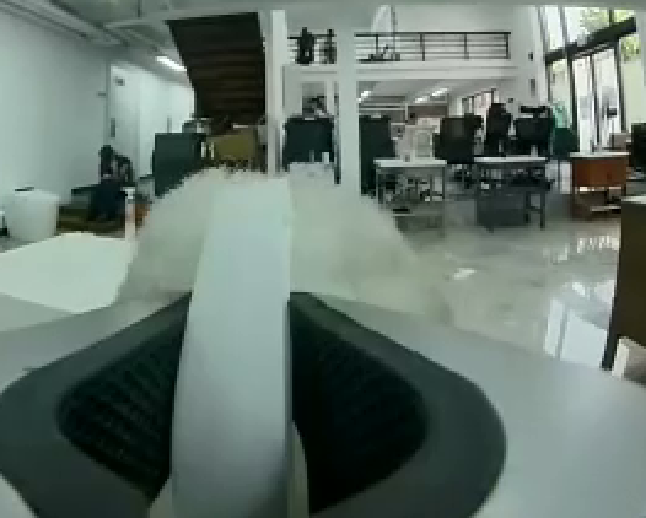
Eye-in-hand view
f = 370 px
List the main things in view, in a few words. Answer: Gripper, fluffy white object, desks, chairs, staircase, railing, windows
Could you estimate how far the point at (55, 281) is from the camera? Answer: 1.13 m or so.
depth from camera for the surface at (20, 173) Answer: 3.33 m.
please estimate depth for the surface at (541, 256) Answer: The depth is 3.23 m.
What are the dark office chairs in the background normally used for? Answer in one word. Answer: Sitting
For this image, determine the depth of the surface at (119, 25). Answer: Looks like 3.46 m.
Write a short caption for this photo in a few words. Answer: Fluffy white object in a bright, open workspace
